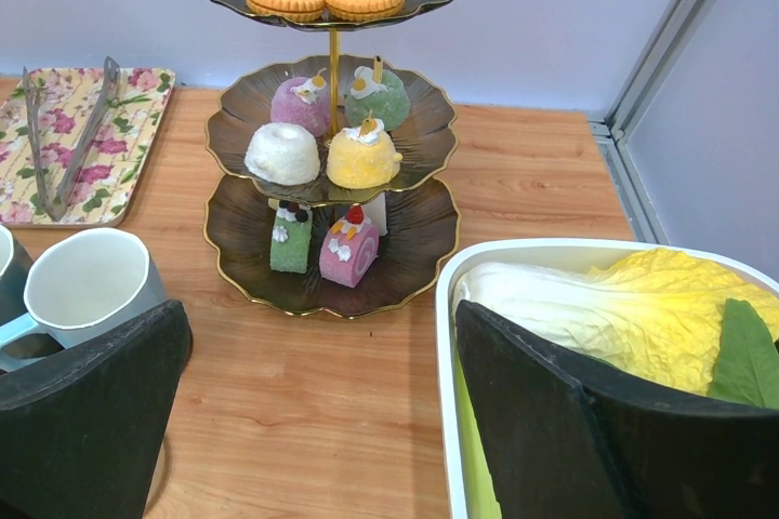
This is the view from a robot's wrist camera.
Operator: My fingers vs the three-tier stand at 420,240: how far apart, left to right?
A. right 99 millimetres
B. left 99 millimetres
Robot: A
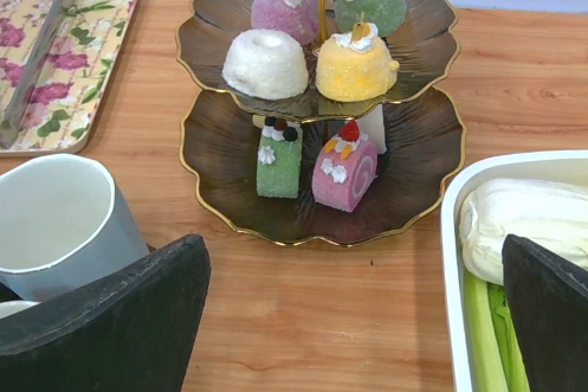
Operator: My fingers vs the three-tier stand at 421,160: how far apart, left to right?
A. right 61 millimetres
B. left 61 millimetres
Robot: A
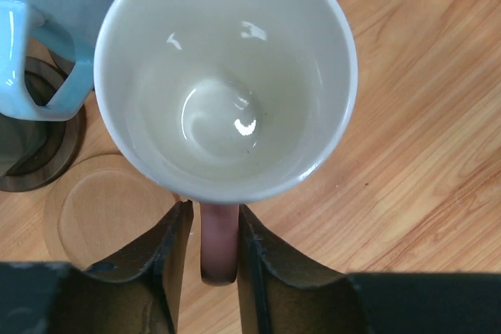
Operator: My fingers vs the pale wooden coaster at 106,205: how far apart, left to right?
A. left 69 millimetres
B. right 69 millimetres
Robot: A
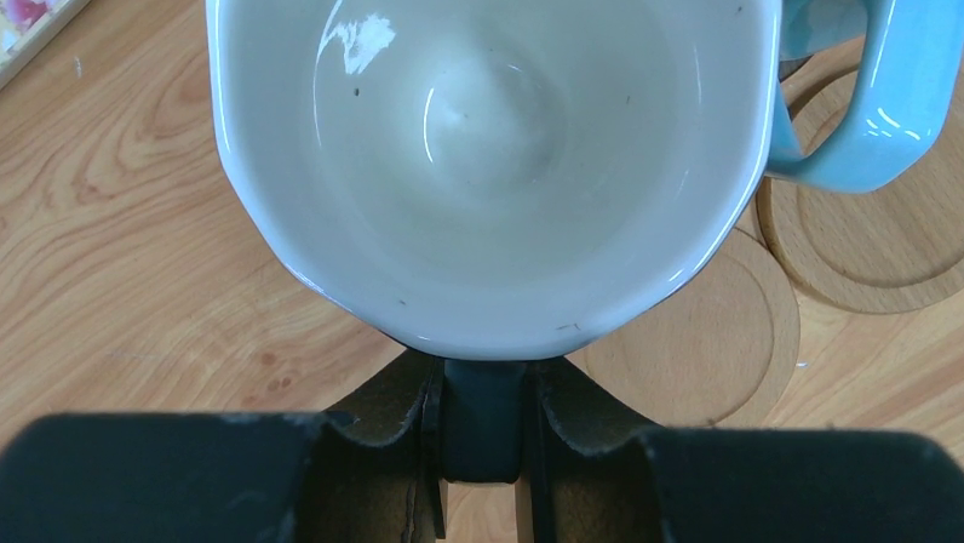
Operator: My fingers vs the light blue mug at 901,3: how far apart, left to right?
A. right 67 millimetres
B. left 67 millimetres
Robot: A
